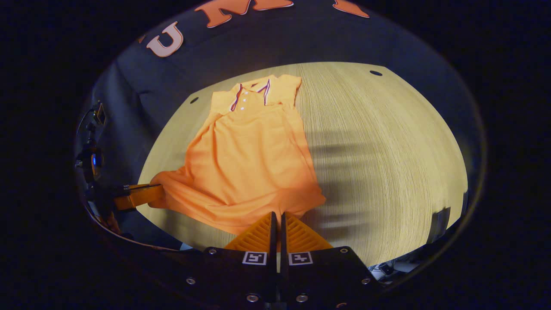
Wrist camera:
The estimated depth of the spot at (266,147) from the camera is 25 centimeters.
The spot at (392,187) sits 15 centimeters from the camera.
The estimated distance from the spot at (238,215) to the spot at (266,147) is 14 centimeters.
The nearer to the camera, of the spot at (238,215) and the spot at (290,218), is the spot at (290,218).
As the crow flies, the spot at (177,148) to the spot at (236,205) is 31 centimeters.
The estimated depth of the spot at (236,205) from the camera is 19 centimeters.
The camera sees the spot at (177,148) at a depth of 34 centimeters.
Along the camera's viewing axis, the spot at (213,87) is 58 centimeters out.
